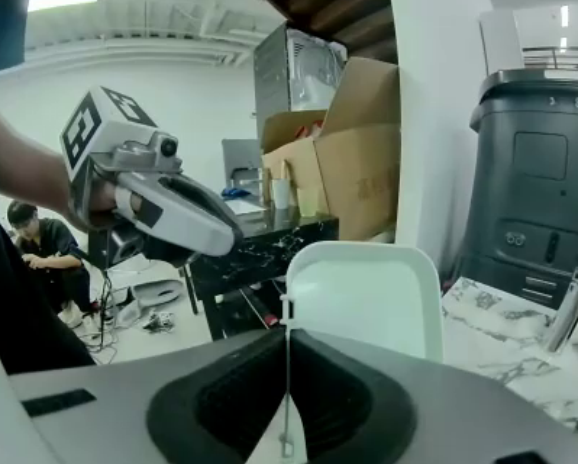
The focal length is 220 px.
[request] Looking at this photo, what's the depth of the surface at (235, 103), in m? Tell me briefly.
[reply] Approximately 2.76 m.
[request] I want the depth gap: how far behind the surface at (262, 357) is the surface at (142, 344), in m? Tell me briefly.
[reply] Roughly 1.16 m.
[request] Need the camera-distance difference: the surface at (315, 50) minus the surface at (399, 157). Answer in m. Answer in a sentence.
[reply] I'd say 0.31 m.
